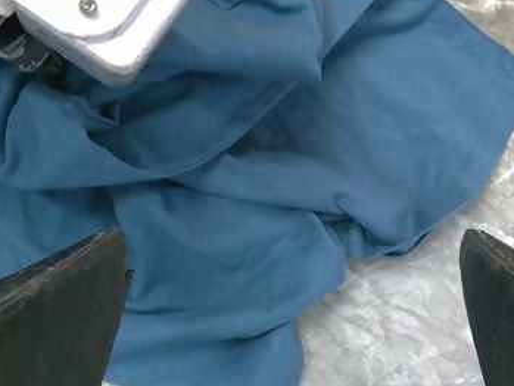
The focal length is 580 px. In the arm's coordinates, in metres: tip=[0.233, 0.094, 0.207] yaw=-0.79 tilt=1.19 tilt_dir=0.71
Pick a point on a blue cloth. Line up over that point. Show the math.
Blue cloth: pixel (304, 130)
Spot straight below the gripper: (250, 302)
Gap right in the image ≈ 0.031 m
Gap up in the image ≈ 0.108 m
Image right, in the arm's axes = (cos(yaw), sin(yaw)) = (cos(-0.79), sin(-0.79)) = (0.704, -0.710)
Image up, in the arm's axes = (-sin(yaw), cos(yaw)) = (0.710, 0.704)
Move = gap right × image right + gap up × image up = 0.031 × (0.704, -0.710) + 0.108 × (0.710, 0.704) = (0.099, 0.054) m
Goal = tip + move = (0.233, 0.094) + (0.099, 0.054) = (0.332, 0.148) m
Length of the move = √(0.099² + 0.054²) = 0.113 m
Lined up already (within 0.02 m)? 0.113 ≥ 0.02, so no
